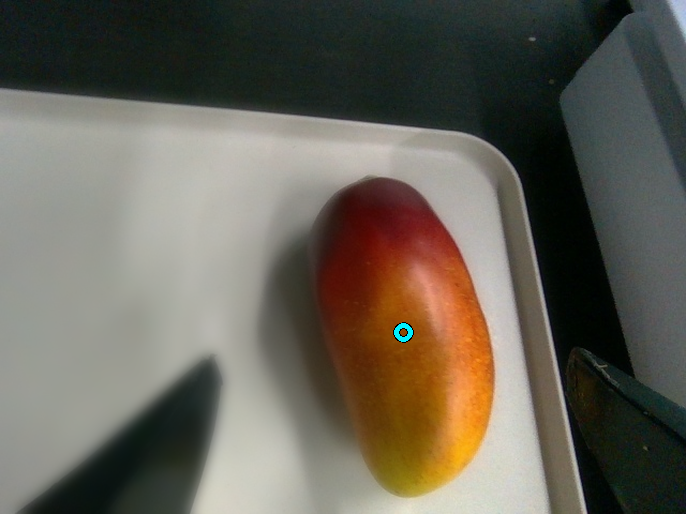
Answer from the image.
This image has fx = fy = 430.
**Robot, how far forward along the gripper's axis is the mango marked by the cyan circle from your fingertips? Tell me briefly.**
1.1 inches along the approach axis.

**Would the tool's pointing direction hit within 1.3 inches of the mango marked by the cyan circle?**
Yes.

